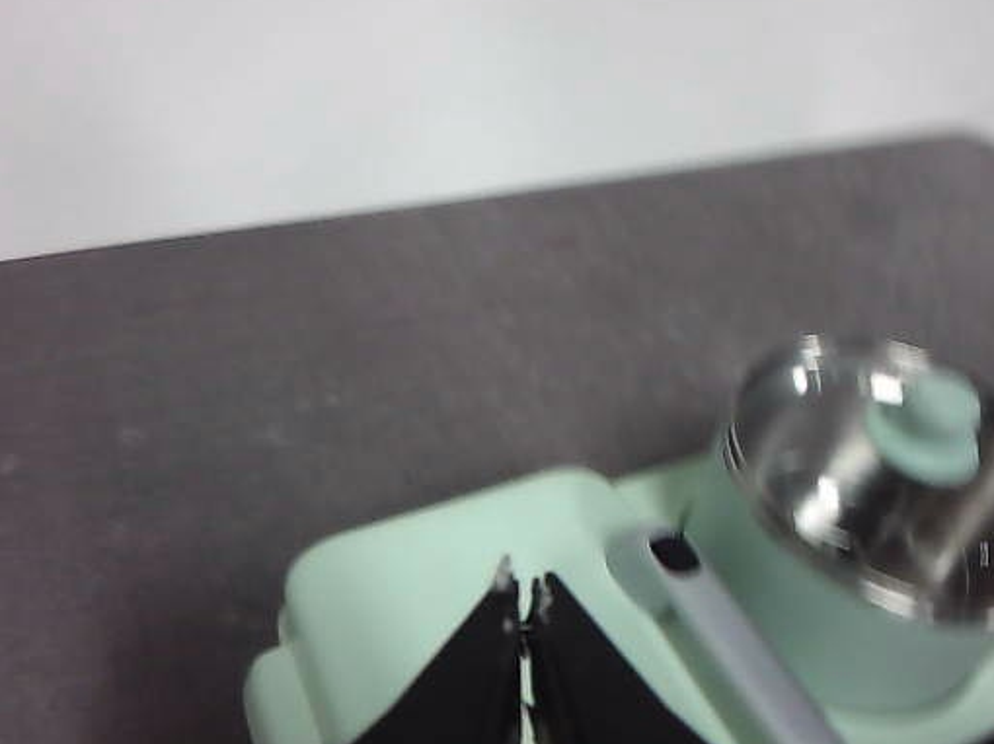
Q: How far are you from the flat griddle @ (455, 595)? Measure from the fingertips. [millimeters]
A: 260
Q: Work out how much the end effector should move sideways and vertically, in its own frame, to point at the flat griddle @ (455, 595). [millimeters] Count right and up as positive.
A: -32, -141
